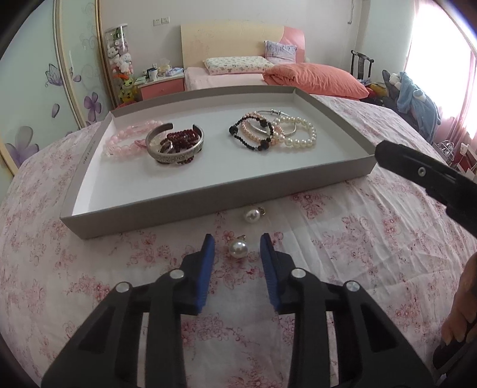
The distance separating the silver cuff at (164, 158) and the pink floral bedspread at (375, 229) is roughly 217 millimeters.
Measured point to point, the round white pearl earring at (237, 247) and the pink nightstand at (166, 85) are 1831 millimeters apart.
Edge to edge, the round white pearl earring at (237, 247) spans 13 millimeters.
